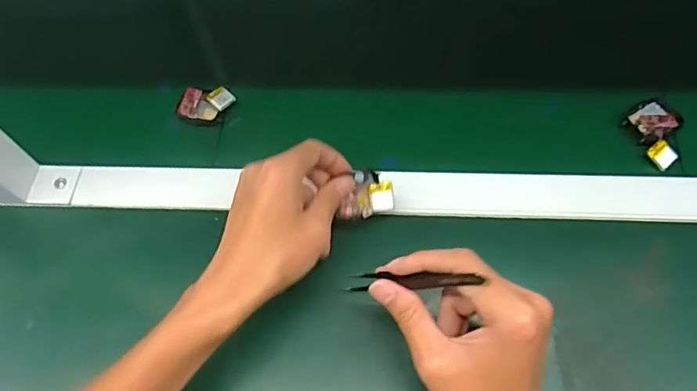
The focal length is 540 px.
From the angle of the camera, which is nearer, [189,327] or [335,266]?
[189,327]

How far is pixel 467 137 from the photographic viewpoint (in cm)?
52.8

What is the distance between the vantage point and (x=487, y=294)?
308 mm

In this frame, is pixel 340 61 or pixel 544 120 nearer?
pixel 544 120

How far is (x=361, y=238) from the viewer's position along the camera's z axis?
1.426 feet

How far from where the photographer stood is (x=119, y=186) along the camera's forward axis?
489 mm

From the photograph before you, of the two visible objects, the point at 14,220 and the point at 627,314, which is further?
the point at 14,220

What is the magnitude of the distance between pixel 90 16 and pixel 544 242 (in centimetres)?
66.1

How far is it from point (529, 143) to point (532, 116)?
0.03 meters

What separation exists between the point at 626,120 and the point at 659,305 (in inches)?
6.47

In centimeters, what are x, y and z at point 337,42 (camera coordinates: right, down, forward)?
(-1.4, -18.9, 66.7)

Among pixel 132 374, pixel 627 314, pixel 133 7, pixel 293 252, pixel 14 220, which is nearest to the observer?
pixel 132 374

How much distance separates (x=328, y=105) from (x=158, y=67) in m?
0.40

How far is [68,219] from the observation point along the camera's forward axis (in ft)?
1.62

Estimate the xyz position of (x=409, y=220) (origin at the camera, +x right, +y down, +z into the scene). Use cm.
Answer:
(5.1, 2.1, 44.4)

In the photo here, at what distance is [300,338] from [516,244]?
0.626ft

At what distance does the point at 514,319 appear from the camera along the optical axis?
30.1 cm

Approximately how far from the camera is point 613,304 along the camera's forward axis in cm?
41.9

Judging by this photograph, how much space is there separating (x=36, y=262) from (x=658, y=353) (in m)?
0.52

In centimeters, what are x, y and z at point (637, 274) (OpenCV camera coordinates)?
(22.9, 6.2, 42.7)

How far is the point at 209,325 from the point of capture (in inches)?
12.96

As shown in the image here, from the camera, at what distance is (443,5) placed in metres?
0.67

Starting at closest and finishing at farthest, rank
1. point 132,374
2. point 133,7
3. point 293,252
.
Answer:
point 132,374 → point 293,252 → point 133,7
